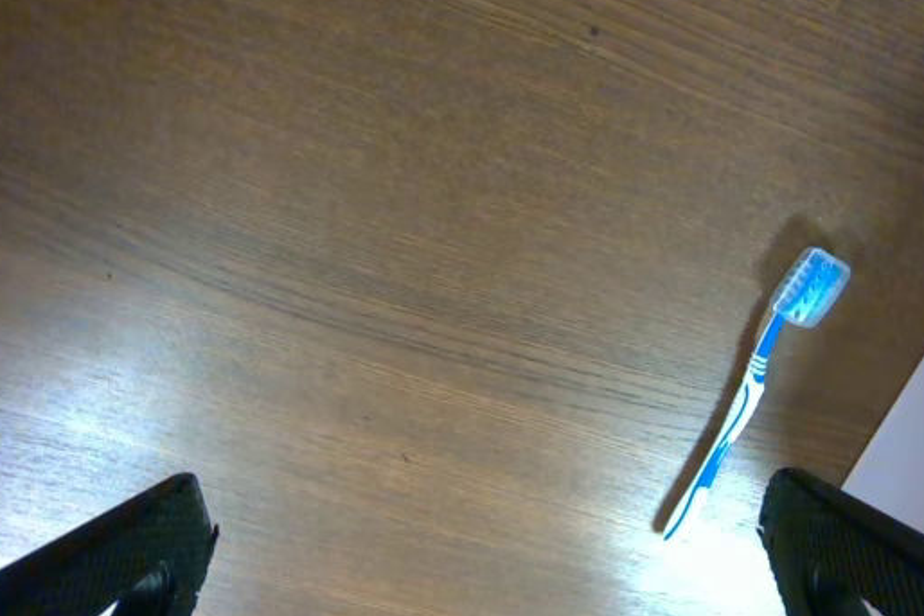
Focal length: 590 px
TCP approach distance the blue toothbrush near 817,277	183 mm
the blue toothbrush near 817,277 lateral position vs fingertips	155 mm to the right
